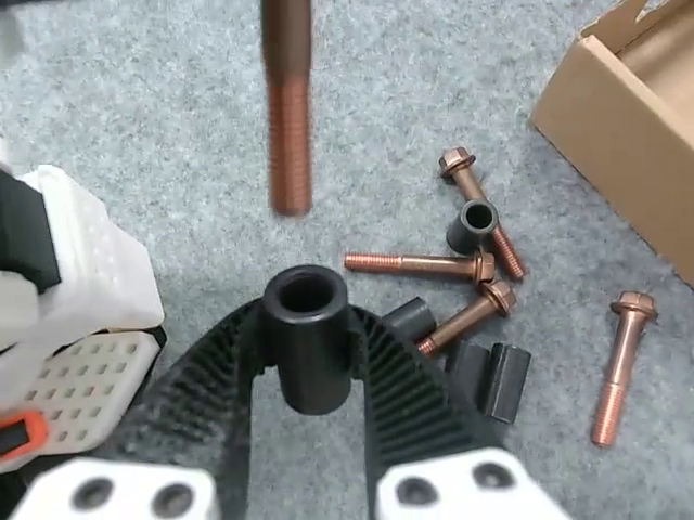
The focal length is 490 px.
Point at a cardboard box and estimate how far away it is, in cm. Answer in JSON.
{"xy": [629, 142], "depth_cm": 22.0}
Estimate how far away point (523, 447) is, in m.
0.228
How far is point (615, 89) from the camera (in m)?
0.209
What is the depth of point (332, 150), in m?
0.272
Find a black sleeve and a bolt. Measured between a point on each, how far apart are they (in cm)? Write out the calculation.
Black sleeve: pixel (308, 341), depth ≈ 11.8 cm
Bolt: pixel (290, 119), depth ≈ 10.7 cm
Gap in the image plane ≈ 5.0 cm
Depth gap = 11.8 − 10.7 = 1.1 cm
Distance = √(gap in the image plane² + depth gap²) = √(5.0² + 1.1²) = 5.1 cm
